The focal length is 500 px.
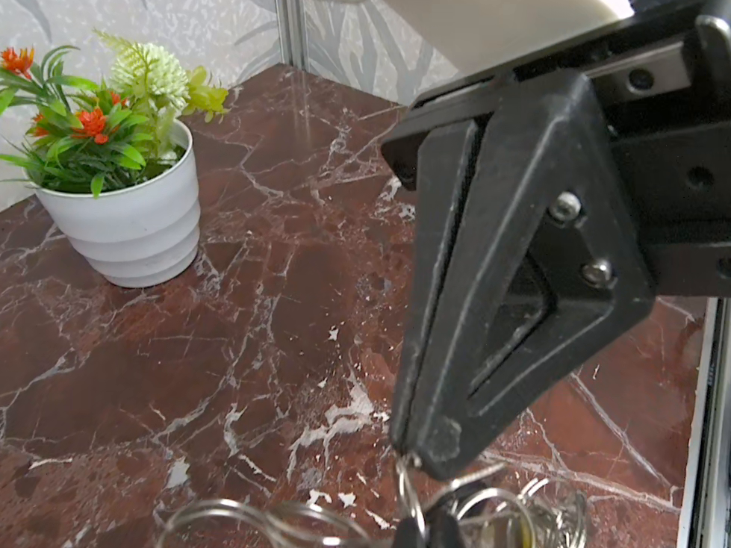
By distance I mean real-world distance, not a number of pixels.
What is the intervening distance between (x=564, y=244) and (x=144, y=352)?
0.420m

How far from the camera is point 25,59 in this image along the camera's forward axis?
39.4 cm

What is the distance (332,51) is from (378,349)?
586 mm

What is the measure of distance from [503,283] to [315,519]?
0.983ft

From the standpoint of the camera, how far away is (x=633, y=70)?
11.0cm

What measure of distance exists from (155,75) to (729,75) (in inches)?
18.45

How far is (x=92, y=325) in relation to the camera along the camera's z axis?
484 mm

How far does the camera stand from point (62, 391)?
1.442 ft

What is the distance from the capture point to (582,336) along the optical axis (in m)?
0.125

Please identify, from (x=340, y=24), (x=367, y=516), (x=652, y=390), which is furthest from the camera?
(x=340, y=24)

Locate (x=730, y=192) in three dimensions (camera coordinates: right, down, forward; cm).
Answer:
(8.8, -1.8, 11.0)

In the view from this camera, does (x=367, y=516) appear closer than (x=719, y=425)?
Yes

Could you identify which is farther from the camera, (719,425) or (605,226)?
(719,425)

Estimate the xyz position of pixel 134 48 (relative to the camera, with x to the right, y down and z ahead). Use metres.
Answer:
(-0.173, -0.161, 0.406)

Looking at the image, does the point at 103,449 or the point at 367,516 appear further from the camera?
the point at 103,449

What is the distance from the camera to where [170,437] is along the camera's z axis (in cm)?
40.7

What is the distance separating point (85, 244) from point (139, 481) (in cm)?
19.6

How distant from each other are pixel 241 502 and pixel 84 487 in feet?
0.362

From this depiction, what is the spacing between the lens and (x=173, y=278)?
0.523 meters

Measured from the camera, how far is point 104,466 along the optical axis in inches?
15.53

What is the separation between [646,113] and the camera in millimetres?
115

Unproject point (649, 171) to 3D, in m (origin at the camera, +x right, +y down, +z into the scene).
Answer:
(0.072, -0.024, 0.118)

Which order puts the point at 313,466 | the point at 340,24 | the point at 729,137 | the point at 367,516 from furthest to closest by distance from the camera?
the point at 340,24
the point at 313,466
the point at 367,516
the point at 729,137
